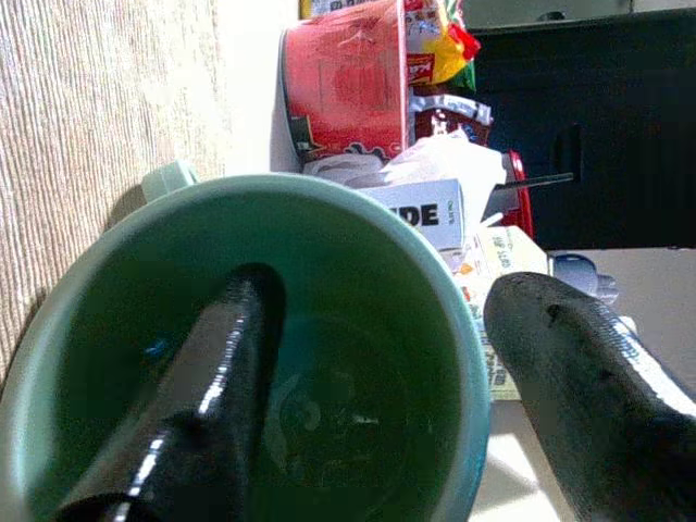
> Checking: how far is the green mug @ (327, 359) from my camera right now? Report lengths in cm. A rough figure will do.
Depth: 13 cm.
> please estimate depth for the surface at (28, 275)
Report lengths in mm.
That's 85 mm.
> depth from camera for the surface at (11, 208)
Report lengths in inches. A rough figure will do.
It's 3 in away.
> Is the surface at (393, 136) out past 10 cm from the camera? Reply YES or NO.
YES
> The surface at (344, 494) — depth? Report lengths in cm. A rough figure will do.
The surface at (344, 494) sits about 12 cm away.
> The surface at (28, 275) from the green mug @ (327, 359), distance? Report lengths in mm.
Somewhere around 77 mm.
